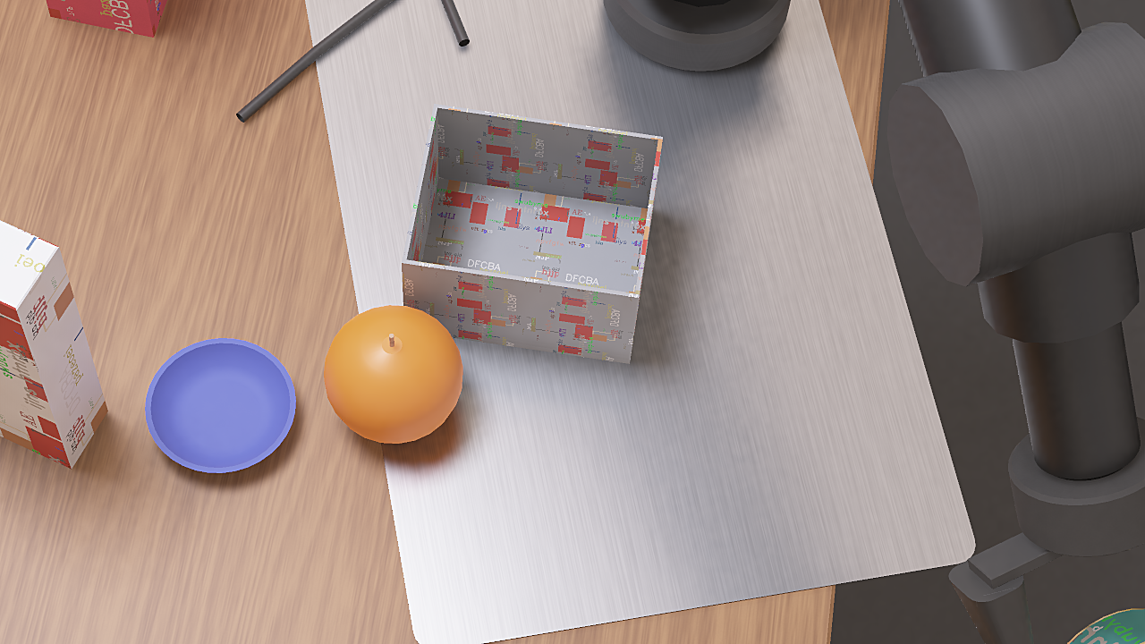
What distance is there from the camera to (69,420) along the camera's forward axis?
1222 mm

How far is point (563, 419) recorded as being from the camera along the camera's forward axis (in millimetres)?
1279

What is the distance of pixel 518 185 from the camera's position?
4.384 feet

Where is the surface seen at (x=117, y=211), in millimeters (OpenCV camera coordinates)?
(-251, -61, 1328)

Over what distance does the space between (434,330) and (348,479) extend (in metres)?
0.094

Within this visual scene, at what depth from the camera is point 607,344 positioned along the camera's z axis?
1.280 metres

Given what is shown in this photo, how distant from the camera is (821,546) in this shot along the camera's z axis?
125.1 cm

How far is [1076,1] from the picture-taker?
221.0 cm

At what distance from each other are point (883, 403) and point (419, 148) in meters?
0.296

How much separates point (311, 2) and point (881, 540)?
455mm

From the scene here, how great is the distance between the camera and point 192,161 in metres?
1.345

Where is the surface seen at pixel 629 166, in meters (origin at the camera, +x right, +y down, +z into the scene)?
(0.031, -0.084, 1.302)

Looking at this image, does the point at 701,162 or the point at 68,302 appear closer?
the point at 68,302

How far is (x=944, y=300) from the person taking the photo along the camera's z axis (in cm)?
205.7

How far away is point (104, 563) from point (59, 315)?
5.92 inches

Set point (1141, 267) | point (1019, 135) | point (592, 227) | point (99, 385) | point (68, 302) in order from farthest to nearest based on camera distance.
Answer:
point (1141, 267) → point (592, 227) → point (99, 385) → point (68, 302) → point (1019, 135)

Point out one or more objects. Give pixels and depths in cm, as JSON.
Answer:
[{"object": "bowl", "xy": [220, 405], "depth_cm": 127.1}]

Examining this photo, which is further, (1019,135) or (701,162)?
(701,162)
